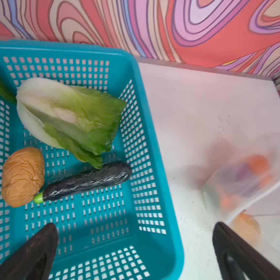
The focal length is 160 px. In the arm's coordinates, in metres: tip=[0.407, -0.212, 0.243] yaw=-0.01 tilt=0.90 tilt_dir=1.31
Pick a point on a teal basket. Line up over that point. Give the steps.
Teal basket: at (42, 49)
Where the gripper would land: (96, 219)
Error right in the picture ≈ -0.114 m
Error up in the picture ≈ 0.236 m
Picture right, in the arm's axes = (cos(yaw), sin(yaw)) = (cos(-0.01), sin(-0.01)) = (1.000, -0.010)
Picture up, in the arm's axes = (-sin(yaw), cos(yaw)) = (0.010, 1.000)
Move = error right × picture right + error up × picture up = -0.114 × (1.000, -0.010) + 0.236 × (0.010, 1.000) = (-0.112, 0.237) m
Goal = tip + move = (0.407, -0.212) + (-0.112, 0.237) = (0.295, 0.025) m
Length of the move = √((-0.112)² + 0.237²) = 0.262 m
Lined up before moving (within 0.02 m)? 0.262 ≥ 0.02, so no
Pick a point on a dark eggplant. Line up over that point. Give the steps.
Dark eggplant: at (87, 181)
Where the gripper would land: (96, 219)
Error right in the picture ≈ -0.024 m
Error up in the picture ≈ 0.058 m
Picture right, in the arm's axes = (cos(yaw), sin(yaw)) = (cos(-0.01), sin(-0.01)) = (1.000, -0.010)
Picture up, in the arm's axes = (-sin(yaw), cos(yaw)) = (0.010, 1.000)
Move = error right × picture right + error up × picture up = -0.024 × (1.000, -0.010) + 0.058 × (0.010, 1.000) = (-0.023, 0.058) m
Goal = tip + move = (0.407, -0.212) + (-0.023, 0.058) = (0.384, -0.154) m
Length of the move = √((-0.023)² + 0.058²) = 0.062 m
Lined up before moving (within 0.02 m)? 0.062 ≥ 0.02, so no
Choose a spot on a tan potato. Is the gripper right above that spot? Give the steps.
Tan potato: at (22, 177)
Where the gripper would land: (96, 219)
Error right in the picture ≈ -0.115 m
Error up in the picture ≈ 0.057 m
Picture right, in the arm's axes = (cos(yaw), sin(yaw)) = (cos(-0.01), sin(-0.01)) = (1.000, -0.010)
Picture up, in the arm's axes = (-sin(yaw), cos(yaw)) = (0.010, 1.000)
Move = error right × picture right + error up × picture up = -0.115 × (1.000, -0.010) + 0.057 × (0.010, 1.000) = (-0.114, 0.058) m
Goal = tip + move = (0.407, -0.212) + (-0.114, 0.058) = (0.293, -0.154) m
Length of the move = √((-0.114)² + 0.058²) = 0.128 m
Lined up (within 0.02 m)? 0.128 ≥ 0.02, so no
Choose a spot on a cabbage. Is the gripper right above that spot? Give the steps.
Cabbage: at (67, 117)
Where the gripper would land: (96, 219)
Error right in the picture ≈ -0.062 m
Error up in the picture ≈ 0.133 m
Picture right, in the arm's axes = (cos(yaw), sin(yaw)) = (cos(-0.01), sin(-0.01)) = (1.000, -0.010)
Picture up, in the arm's axes = (-sin(yaw), cos(yaw)) = (0.010, 1.000)
Move = error right × picture right + error up × picture up = -0.062 × (1.000, -0.010) + 0.133 × (0.010, 1.000) = (-0.061, 0.134) m
Goal = tip + move = (0.407, -0.212) + (-0.061, 0.134) = (0.346, -0.078) m
Length of the move = √((-0.061)² + 0.134²) = 0.147 m
Lined up (within 0.02 m)? 0.147 ≥ 0.02, so no
